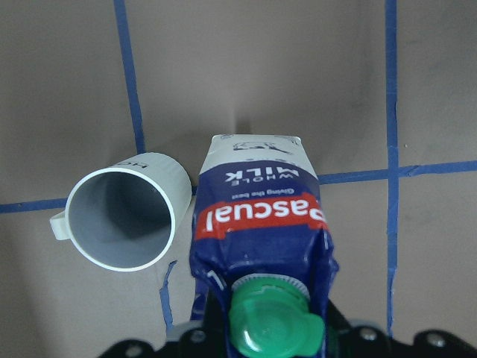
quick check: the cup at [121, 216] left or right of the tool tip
Left.
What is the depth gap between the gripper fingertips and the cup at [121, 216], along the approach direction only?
Approx. 7.1 inches.
